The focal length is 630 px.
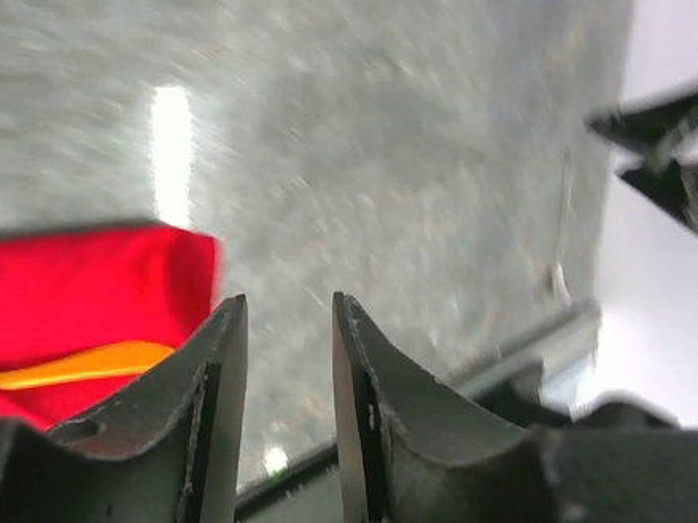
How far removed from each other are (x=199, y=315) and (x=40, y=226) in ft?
0.27

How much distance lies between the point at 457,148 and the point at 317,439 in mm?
239

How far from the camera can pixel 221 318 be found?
0.12m

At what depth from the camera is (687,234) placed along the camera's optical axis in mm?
773

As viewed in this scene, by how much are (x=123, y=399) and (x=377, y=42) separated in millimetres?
340

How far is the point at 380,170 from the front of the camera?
41.2cm

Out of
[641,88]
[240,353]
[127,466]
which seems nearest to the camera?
[127,466]

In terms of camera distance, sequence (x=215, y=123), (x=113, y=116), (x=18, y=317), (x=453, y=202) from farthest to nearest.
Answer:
1. (x=453, y=202)
2. (x=215, y=123)
3. (x=113, y=116)
4. (x=18, y=317)

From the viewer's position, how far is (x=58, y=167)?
239 millimetres

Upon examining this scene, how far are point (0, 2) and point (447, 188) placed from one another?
1.126ft

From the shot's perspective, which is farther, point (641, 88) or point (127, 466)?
point (641, 88)

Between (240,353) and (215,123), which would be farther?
(215,123)

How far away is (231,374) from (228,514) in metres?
0.02

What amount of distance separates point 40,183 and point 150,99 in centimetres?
6.1

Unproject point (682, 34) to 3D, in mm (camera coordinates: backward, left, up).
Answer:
(-729, -381, 261)

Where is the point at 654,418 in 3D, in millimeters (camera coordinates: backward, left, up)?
(-560, -259, -134)

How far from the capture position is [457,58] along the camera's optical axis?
0.46m

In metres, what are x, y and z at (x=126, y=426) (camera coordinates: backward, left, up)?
(-0.072, 0.026, -0.019)

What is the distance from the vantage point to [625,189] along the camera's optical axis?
79.5 cm

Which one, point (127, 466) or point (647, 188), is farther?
point (647, 188)

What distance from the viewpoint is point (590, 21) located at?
0.64m

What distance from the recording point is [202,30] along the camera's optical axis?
279 mm

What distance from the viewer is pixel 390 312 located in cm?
45.7
